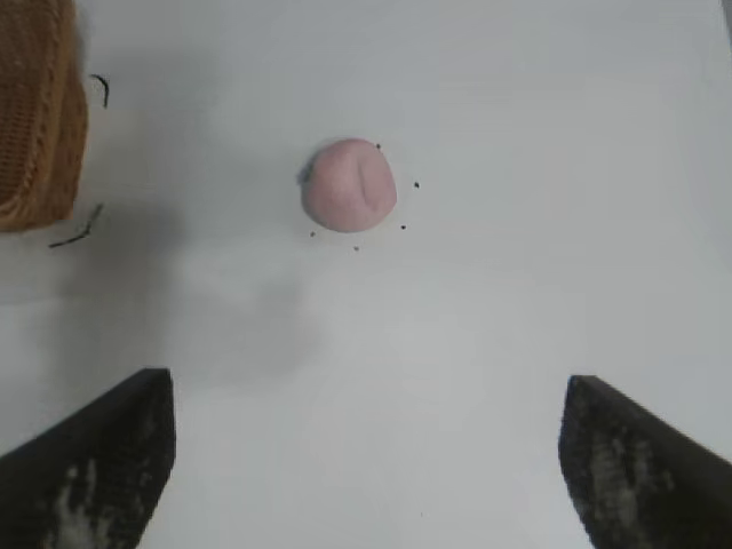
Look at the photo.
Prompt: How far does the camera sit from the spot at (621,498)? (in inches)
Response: 3.9 inches.

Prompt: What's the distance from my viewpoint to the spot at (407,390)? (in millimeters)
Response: 389 millimeters.

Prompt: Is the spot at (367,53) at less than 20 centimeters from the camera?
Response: No.

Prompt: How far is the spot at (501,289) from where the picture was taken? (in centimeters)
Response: 40.2 centimeters.

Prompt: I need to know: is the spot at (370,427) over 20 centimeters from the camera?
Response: Yes.

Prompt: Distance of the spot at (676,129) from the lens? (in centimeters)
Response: 42.6 centimeters.

